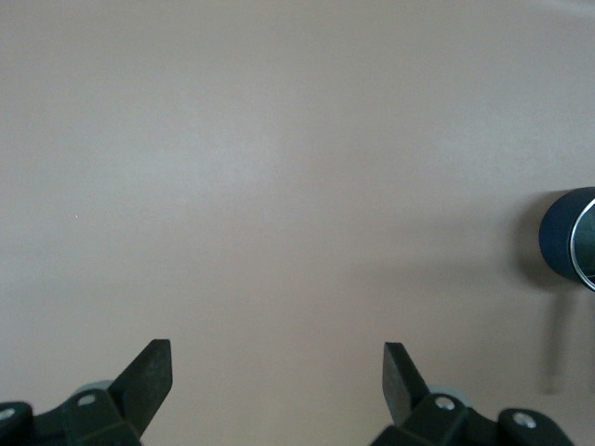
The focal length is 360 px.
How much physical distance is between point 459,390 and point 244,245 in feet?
1.518

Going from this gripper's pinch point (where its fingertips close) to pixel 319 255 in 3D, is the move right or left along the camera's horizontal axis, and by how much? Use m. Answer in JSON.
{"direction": "right", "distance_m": 0.043}

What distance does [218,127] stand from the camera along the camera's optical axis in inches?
24.21

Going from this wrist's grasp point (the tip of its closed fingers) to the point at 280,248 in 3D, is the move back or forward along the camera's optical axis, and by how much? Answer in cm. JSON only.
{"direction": "forward", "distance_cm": 46.6}

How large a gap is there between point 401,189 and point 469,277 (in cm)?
19.2

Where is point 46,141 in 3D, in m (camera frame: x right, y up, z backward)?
(-0.451, 0.152, -0.636)

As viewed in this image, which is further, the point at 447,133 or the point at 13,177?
the point at 13,177

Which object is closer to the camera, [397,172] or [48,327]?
[397,172]

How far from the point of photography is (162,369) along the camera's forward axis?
5.59 inches

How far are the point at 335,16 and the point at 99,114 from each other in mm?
435

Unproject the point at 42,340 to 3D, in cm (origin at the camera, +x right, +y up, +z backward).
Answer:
(-49.0, -21.6, -67.7)

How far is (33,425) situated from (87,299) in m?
0.653

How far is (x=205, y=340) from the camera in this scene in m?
0.657

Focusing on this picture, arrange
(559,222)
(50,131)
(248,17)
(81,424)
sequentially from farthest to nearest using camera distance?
1. (50,131)
2. (248,17)
3. (559,222)
4. (81,424)

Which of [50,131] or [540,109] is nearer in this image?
[540,109]

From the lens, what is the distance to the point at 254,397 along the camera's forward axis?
663 millimetres

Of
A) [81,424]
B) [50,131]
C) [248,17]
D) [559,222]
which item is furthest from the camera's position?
[50,131]

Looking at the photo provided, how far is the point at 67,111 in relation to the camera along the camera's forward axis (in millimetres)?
628

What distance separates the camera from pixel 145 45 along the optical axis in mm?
608

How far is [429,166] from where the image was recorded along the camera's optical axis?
23.65 inches

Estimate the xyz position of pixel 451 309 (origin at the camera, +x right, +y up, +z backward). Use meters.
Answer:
(0.262, -0.144, -0.624)

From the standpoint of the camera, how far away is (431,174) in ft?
1.974

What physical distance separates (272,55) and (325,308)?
0.442m

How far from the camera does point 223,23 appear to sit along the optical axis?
1.957ft

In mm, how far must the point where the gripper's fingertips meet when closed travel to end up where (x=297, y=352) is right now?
511

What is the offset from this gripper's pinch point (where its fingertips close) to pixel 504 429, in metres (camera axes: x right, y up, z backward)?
(0.065, 0.008, 0.068)

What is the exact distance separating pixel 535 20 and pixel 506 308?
1.543 feet
